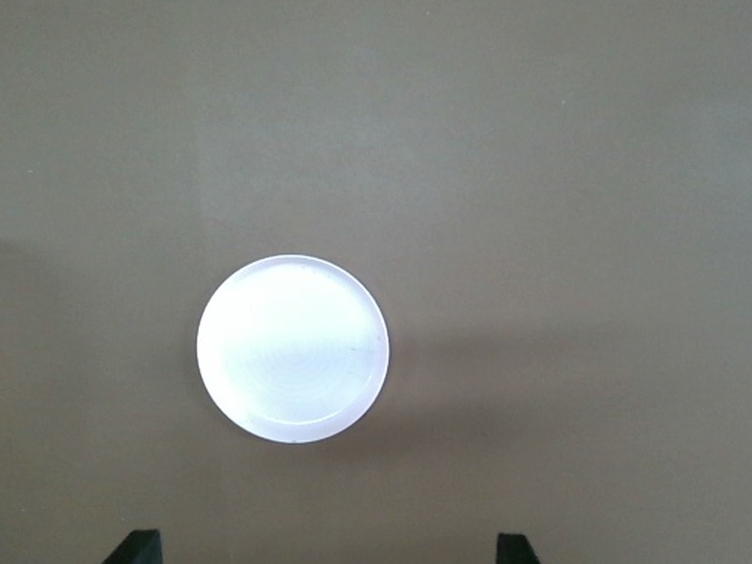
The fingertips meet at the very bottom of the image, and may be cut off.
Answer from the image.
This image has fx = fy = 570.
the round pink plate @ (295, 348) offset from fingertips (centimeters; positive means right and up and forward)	(-6.3, 0.5, 40.4)
